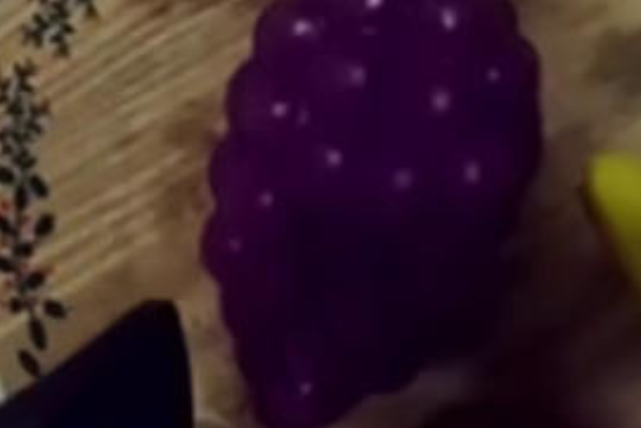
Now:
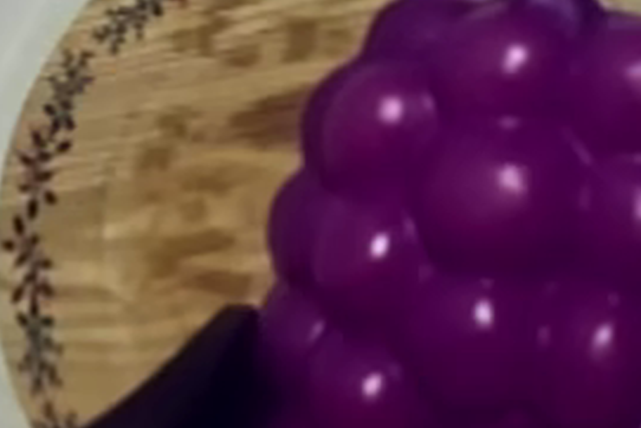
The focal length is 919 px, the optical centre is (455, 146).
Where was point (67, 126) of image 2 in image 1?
[37, 192]
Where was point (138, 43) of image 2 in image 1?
[93, 26]
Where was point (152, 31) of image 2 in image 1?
out of view
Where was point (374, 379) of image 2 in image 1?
moved
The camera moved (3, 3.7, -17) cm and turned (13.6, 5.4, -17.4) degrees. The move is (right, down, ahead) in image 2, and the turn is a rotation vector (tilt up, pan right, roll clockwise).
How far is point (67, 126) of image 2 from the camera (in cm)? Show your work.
Match in image 1: (37, 192)
Lens distortion: too large to triangulate
Depth ≈ 39.9 cm
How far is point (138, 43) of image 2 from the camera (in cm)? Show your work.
Match in image 1: (93, 26)
Lens distortion: too large to triangulate
Depth ≈ 40.6 cm
